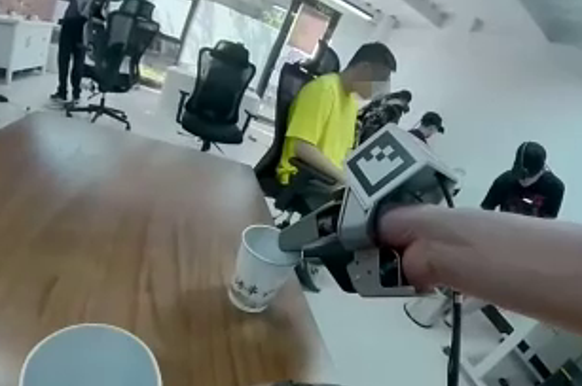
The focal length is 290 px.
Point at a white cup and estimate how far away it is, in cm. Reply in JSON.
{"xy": [260, 271], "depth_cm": 31.5}
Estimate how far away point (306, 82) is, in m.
1.29
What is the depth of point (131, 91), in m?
3.67
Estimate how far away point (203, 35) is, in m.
4.19
